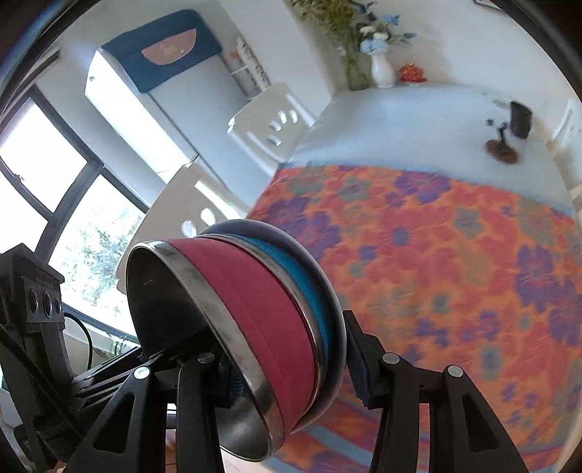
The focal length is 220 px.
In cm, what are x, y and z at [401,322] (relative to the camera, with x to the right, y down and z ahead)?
(14.1, 8.3, 25.9)

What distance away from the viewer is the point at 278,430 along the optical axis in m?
0.063

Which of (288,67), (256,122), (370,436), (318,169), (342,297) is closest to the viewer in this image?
(370,436)

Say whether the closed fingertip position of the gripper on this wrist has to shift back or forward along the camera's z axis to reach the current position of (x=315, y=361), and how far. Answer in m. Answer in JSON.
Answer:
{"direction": "back", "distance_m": 0.045}

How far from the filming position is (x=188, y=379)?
0.200 feet

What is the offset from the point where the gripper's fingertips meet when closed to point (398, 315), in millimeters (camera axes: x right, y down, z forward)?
(138, 38, 136)

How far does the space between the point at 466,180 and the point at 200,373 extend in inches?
18.77

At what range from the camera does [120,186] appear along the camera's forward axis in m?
1.116

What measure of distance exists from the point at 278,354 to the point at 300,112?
86.0cm

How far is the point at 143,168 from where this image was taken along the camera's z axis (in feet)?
3.708

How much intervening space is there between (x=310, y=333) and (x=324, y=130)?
661mm

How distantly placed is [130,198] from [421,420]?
5.745ft

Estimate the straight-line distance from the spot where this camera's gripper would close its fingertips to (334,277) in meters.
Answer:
0.213

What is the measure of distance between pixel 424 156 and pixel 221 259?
1.603ft

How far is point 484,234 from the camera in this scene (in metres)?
0.252

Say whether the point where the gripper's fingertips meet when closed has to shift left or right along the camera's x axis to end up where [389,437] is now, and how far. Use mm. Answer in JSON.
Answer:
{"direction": "right", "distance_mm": 24}

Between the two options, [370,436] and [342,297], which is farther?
[342,297]

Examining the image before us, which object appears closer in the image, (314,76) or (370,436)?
(370,436)

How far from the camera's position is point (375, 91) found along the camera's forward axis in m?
0.638

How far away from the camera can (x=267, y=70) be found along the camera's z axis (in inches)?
26.87

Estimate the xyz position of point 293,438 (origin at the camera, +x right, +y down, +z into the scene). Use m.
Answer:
(0.001, 0.243, 0.230)

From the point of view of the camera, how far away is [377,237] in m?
0.335

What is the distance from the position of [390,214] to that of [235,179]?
38.78 inches

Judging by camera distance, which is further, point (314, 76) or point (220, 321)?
point (314, 76)

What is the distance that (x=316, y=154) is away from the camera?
53.5 cm

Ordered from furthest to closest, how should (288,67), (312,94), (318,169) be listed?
(312,94) → (288,67) → (318,169)

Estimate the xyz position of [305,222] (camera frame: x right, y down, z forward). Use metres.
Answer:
(0.024, -0.066, 0.413)
